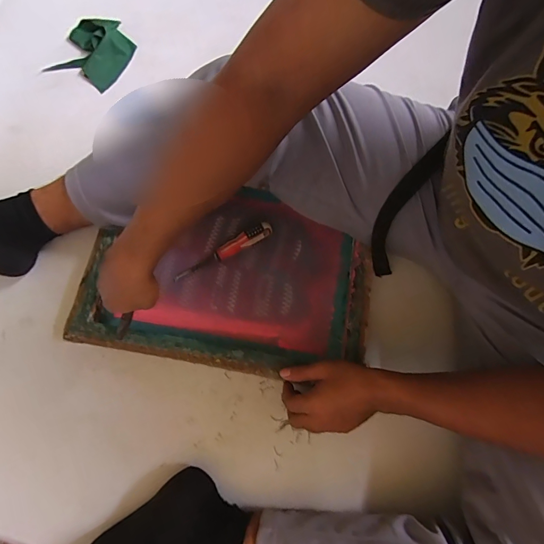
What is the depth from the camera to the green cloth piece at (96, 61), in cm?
76.1
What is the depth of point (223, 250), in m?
0.613
